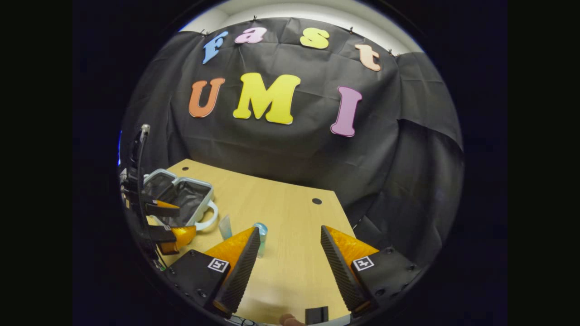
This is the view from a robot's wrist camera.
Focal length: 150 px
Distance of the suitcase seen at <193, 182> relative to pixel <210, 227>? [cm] 25.7 centimetres.
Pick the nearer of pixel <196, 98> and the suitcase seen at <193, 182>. The suitcase seen at <193, 182>.
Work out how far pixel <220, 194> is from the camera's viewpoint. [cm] 60.2 centimetres.
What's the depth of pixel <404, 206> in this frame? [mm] 685 millimetres.
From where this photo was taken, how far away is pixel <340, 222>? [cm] 57.3 centimetres.
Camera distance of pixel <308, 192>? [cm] 79.7 centimetres.
